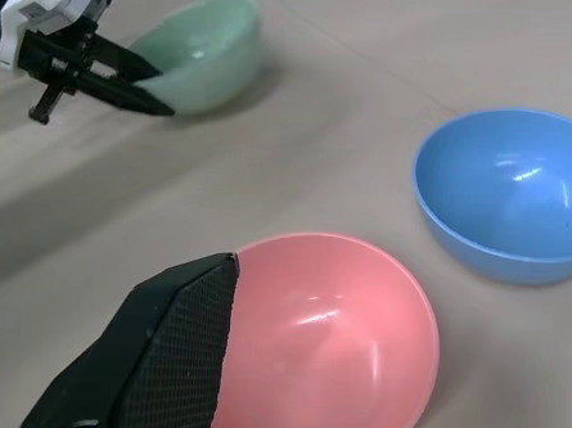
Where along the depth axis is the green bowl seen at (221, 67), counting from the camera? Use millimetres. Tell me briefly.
Looking through the camera, the green bowl seen at (221, 67) is about 405 mm away.

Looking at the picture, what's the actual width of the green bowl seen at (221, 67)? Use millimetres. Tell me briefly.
The width of the green bowl seen at (221, 67) is 107 mm.

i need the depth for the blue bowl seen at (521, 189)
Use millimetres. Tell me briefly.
Along the camera's viewing axis, the blue bowl seen at (521, 189) is 357 mm out.

